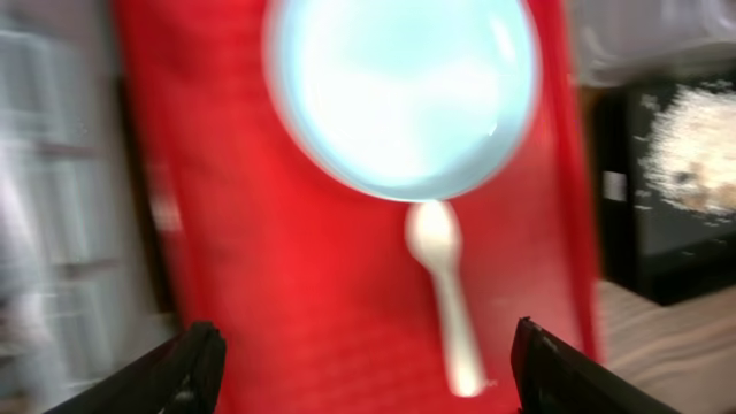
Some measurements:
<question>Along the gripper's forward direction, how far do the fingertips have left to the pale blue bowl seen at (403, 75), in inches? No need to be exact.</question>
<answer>approximately 8in</answer>
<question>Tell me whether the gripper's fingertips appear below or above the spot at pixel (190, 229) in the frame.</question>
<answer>below</answer>
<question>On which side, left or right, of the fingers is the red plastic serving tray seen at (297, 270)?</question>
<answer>left</answer>
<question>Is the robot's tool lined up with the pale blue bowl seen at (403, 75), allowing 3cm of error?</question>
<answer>no</answer>
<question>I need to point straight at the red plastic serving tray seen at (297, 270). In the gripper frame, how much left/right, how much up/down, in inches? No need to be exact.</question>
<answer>left by 2in; down by 3in</answer>
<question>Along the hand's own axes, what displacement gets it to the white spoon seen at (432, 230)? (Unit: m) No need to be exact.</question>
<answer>right by 0.05m; down by 0.06m; forward by 0.16m</answer>
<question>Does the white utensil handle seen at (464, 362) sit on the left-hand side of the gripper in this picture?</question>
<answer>no</answer>
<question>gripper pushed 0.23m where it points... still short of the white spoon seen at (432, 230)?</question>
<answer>no</answer>
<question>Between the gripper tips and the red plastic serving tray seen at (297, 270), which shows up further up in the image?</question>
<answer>the red plastic serving tray seen at (297, 270)</answer>
